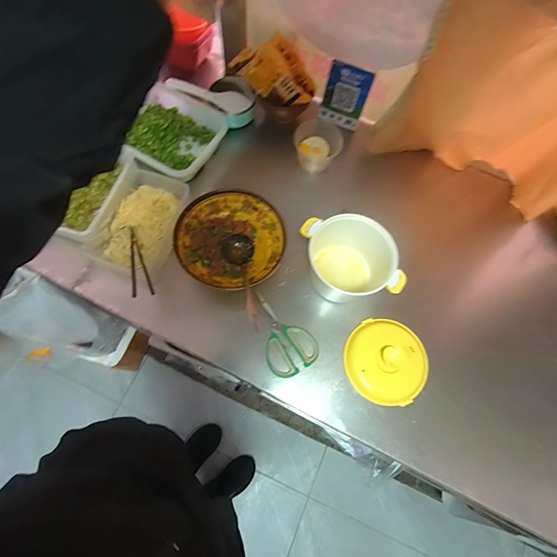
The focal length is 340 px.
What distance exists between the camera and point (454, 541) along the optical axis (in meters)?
1.236

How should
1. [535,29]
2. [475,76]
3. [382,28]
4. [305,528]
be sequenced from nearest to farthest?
1. [535,29]
2. [475,76]
3. [382,28]
4. [305,528]

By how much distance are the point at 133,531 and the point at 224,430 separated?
1.063m

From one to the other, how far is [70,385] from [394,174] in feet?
4.525

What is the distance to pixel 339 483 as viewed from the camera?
130.7 cm

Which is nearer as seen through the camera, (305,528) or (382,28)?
(382,28)

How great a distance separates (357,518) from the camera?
1281mm

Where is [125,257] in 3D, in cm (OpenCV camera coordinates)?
(-32.9, -4.6, 73.9)

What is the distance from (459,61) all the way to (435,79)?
0.055m

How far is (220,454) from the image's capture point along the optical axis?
130.0 cm

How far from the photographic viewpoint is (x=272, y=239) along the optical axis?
0.749 meters

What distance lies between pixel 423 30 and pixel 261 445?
1.360 metres

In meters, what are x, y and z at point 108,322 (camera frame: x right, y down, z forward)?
(-0.553, 0.144, 1.121)

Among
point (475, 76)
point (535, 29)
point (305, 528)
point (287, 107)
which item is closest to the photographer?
point (535, 29)

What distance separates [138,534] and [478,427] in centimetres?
74.4

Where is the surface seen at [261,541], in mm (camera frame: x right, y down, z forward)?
(-59, 925, 1212)

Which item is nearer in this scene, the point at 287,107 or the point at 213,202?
the point at 213,202

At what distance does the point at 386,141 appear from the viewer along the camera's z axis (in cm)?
88.4

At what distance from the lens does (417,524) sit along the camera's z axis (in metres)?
1.264

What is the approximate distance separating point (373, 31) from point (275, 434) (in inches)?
51.53

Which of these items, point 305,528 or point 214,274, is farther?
point 305,528

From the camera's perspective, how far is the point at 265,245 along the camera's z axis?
0.759 metres

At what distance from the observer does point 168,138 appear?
2.823 feet
